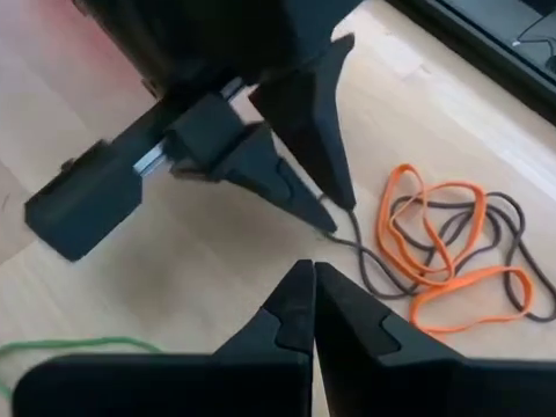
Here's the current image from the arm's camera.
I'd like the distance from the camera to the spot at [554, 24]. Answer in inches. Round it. 70
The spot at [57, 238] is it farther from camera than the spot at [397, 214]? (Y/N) N
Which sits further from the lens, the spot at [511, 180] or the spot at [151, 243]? spot at [511, 180]
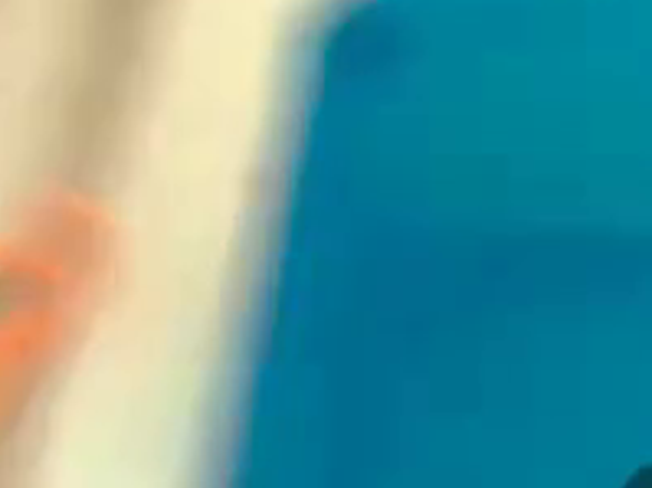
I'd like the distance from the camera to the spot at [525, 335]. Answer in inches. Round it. 9
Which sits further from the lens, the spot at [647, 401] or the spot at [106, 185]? spot at [106, 185]
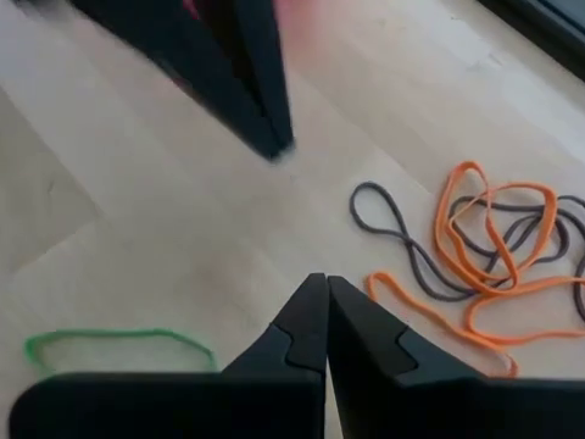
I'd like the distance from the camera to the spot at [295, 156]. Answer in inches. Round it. 9
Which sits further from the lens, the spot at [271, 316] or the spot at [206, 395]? spot at [271, 316]
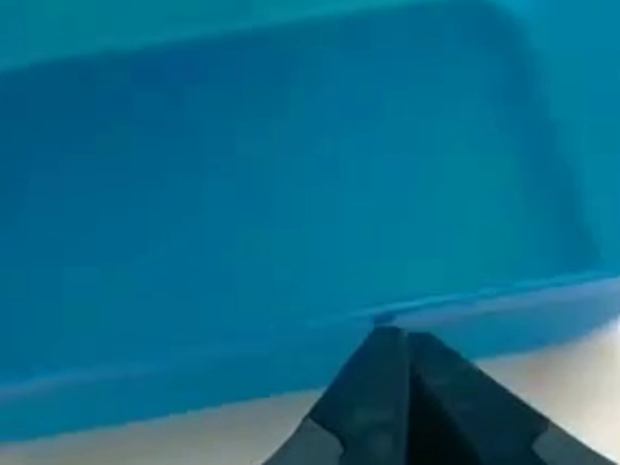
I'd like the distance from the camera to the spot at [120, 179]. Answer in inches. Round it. 8
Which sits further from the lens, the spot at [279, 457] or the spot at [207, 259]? spot at [207, 259]
